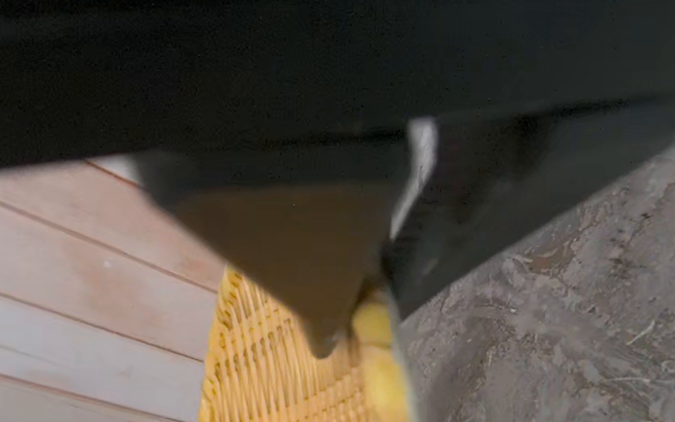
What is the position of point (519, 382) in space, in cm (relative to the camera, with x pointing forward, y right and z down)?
(30.5, 10.6, 9.4)

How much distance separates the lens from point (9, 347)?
535 mm

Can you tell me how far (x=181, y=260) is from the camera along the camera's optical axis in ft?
2.020

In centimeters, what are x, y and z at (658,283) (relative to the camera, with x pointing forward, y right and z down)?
(26.3, 16.2, 3.4)

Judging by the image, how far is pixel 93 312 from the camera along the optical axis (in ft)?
1.871

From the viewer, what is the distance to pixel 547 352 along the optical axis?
299 mm

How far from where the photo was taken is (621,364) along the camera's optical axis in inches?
10.24

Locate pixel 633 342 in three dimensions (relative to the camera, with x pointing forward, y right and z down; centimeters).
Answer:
(26.0, 14.9, 6.2)

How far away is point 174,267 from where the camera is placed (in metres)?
0.611

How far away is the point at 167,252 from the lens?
61.0 centimetres

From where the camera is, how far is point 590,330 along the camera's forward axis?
28.3 centimetres

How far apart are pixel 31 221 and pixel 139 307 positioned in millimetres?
118

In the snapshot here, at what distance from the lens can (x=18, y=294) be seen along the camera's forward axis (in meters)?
0.545
